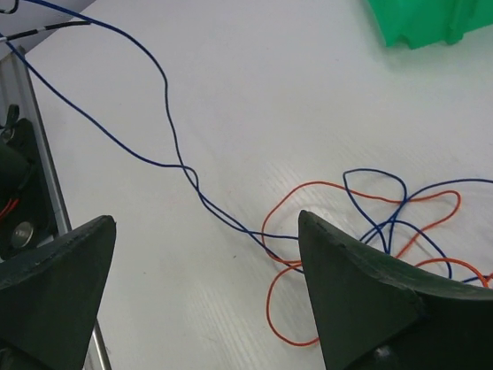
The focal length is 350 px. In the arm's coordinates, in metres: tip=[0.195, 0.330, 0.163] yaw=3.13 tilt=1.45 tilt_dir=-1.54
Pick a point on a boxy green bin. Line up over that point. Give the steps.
Boxy green bin: at (425, 3)
Where the gripper would land: (277, 296)
Offset right in the image ~ 0.147 m
Offset up in the image ~ 0.181 m
Image right, in the arm's axes = (cos(yaw), sin(yaw)) = (cos(3.13), sin(3.13)) = (-1.000, 0.012)
Image up, in the arm's axes = (-sin(yaw), cos(yaw)) = (-0.012, -1.000)
Move = offset right * image right + offset up * image up = 0.147 * (-1.000, 0.012) + 0.181 * (-0.012, -1.000) = (-0.149, -0.179) m
Target = tip + move = (0.195, 0.330) + (-0.149, -0.179) = (0.046, 0.151) m
Distance to move = sqrt((-0.149)**2 + (-0.179)**2) = 0.233 m
Lined up to begin with (within 0.02 m)? 0.233 >= 0.02, so no
